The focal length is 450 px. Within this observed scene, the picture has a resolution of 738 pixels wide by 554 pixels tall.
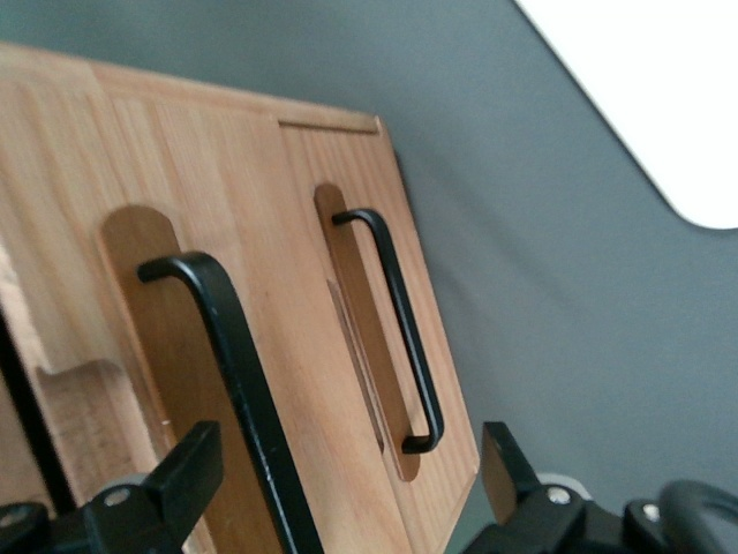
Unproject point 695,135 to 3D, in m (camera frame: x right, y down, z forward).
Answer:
(0.220, -0.097, 0.300)

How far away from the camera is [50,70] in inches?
5.74

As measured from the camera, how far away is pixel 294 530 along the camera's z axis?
0.15m

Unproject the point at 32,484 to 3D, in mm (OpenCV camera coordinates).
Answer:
(-103, 62, 133)

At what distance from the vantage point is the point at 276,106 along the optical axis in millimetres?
249

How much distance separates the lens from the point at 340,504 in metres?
0.22

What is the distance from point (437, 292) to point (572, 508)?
1.076ft

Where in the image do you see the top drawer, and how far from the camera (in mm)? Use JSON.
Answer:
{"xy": [208, 150], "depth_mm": 197}

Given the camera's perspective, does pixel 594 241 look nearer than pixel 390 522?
No

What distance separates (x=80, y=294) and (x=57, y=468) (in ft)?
0.17

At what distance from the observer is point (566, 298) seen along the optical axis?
36.6 centimetres

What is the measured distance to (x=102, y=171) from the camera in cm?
15.4

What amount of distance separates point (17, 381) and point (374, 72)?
0.35m

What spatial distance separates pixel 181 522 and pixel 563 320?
333 mm

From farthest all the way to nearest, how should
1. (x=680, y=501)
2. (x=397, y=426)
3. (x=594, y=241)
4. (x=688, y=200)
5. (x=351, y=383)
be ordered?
(x=594, y=241)
(x=688, y=200)
(x=397, y=426)
(x=351, y=383)
(x=680, y=501)

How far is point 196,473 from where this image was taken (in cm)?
12.2

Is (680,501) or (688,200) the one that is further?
(688,200)

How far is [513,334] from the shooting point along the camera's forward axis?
39.3 cm
